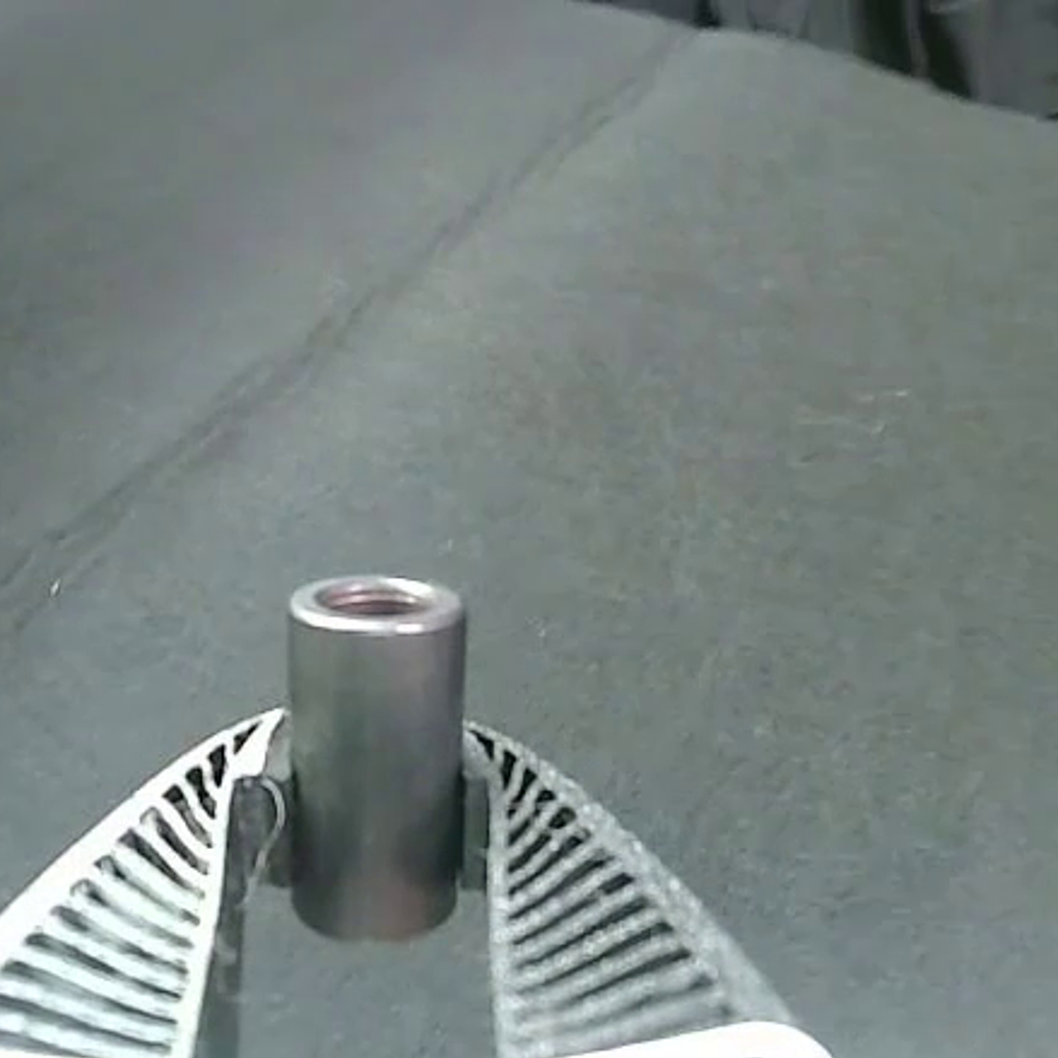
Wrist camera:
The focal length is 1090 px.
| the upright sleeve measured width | 0.019 metres |
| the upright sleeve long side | 0.040 metres |
